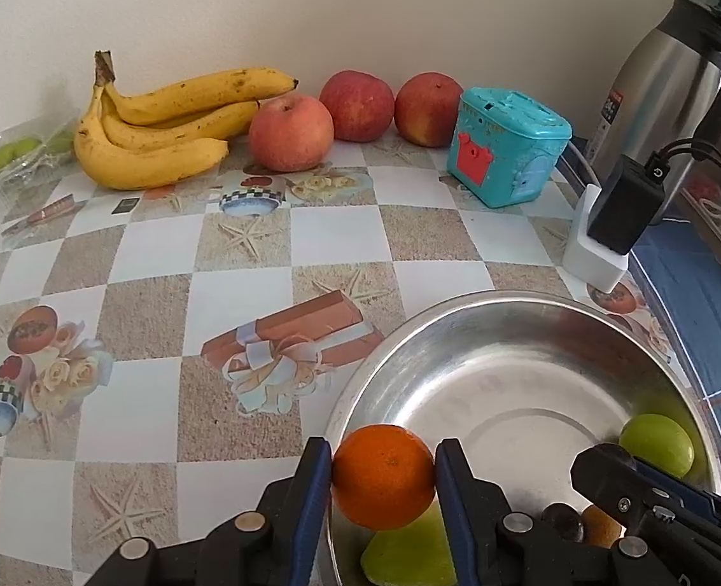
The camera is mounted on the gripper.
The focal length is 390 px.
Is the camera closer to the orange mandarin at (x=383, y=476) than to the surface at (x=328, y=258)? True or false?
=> true
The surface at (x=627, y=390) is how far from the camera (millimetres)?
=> 198 mm
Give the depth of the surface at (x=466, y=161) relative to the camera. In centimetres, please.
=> 31.1 cm
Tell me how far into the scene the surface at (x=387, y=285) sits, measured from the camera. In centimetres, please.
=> 24.5 cm
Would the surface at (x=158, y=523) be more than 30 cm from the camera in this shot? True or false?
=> false
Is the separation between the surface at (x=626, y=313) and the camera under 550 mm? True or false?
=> true
